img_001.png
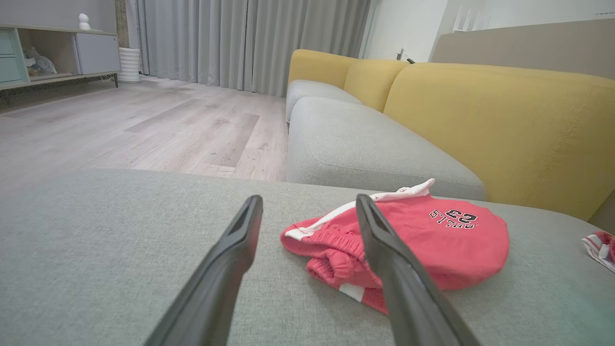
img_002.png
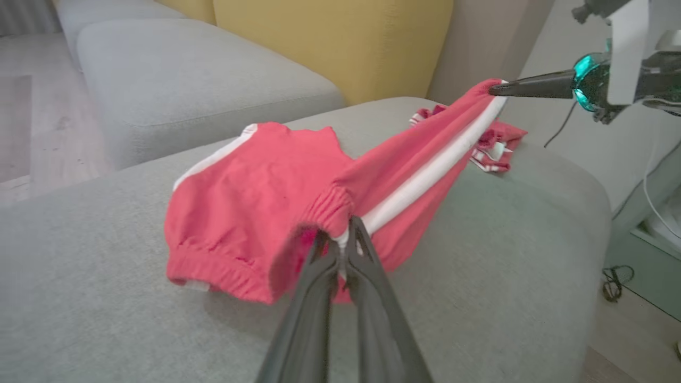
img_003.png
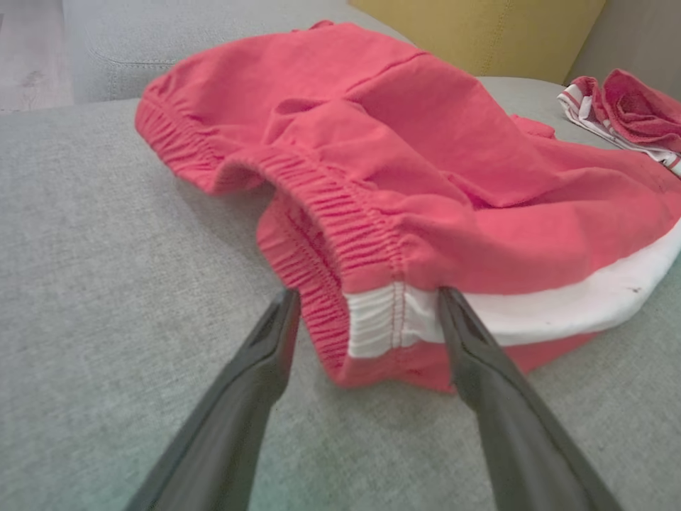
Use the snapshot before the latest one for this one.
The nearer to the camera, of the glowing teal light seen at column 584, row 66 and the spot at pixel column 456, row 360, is the spot at pixel column 456, row 360.
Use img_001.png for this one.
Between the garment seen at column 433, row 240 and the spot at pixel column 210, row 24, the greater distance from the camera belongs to the spot at pixel column 210, row 24.
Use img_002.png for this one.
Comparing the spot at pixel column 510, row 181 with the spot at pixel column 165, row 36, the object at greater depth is the spot at pixel column 165, row 36.
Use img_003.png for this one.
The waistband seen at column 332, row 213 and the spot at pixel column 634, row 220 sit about 7.3 in from each other.
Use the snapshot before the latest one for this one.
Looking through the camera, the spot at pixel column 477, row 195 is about 13.4 in away.
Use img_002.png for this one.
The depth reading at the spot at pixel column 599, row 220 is 14.4 in.
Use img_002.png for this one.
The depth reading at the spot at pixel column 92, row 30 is 35.8 in.
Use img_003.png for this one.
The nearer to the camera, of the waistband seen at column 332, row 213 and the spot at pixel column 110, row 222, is the waistband seen at column 332, row 213.
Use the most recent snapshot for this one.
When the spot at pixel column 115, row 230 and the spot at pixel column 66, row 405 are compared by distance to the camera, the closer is the spot at pixel column 66, row 405.
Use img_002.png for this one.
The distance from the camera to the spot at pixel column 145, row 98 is 20.3 in.
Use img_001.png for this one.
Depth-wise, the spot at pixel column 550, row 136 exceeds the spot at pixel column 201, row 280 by 20.0 in.
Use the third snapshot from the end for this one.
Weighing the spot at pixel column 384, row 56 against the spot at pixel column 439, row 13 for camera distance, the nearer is the spot at pixel column 439, row 13.
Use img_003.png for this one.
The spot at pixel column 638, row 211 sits 7.5 in from the camera.
